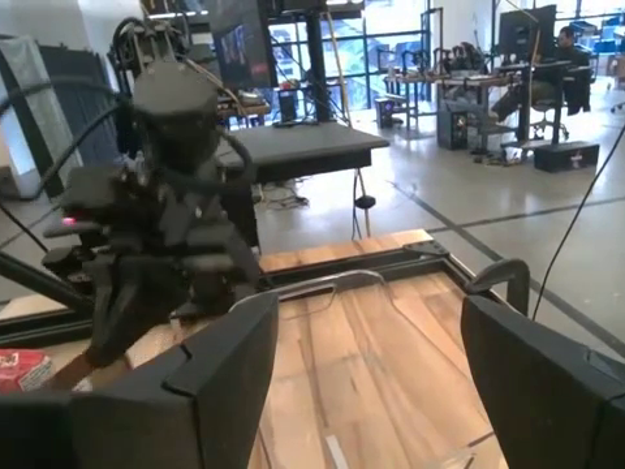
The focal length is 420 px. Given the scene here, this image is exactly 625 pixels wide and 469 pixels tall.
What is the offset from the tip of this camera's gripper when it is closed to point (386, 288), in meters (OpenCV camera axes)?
(0.096, 0.064, 0.535)

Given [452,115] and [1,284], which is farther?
[452,115]

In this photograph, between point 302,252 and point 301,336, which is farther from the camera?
point 302,252

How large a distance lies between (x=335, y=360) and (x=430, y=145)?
16.743ft

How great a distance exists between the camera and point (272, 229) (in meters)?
3.219

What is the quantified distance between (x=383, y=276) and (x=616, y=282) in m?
2.020

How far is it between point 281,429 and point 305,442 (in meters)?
0.030

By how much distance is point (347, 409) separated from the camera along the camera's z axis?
42.8 cm

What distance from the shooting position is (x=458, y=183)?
150.99 inches

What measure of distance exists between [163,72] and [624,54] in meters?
6.088

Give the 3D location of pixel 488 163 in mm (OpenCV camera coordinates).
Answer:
(1860, -747, 4336)

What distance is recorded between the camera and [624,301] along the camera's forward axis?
1903mm

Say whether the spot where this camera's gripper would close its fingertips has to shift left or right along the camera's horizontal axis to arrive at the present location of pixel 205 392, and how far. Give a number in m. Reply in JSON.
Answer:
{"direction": "left", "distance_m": 0.034}

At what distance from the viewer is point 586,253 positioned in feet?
7.767

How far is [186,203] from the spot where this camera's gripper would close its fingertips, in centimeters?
28.2

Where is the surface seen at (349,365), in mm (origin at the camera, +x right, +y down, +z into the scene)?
(44, 153, 492)

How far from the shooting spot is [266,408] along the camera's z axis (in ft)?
1.463

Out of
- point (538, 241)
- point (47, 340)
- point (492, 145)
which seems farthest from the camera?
point (492, 145)

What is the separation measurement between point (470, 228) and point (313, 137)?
2077mm

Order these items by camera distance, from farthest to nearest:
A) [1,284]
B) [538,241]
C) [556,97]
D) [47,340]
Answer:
[556,97]
[1,284]
[538,241]
[47,340]

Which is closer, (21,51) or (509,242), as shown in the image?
(509,242)

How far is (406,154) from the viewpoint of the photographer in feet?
16.663

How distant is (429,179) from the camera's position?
4.077m

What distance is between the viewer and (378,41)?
186.98 inches

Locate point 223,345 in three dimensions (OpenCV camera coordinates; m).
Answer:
(-0.016, 0.020, 0.076)

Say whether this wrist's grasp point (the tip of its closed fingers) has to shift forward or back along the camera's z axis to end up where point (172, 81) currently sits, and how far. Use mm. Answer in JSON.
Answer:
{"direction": "forward", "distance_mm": 234}

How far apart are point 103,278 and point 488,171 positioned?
4.261 meters
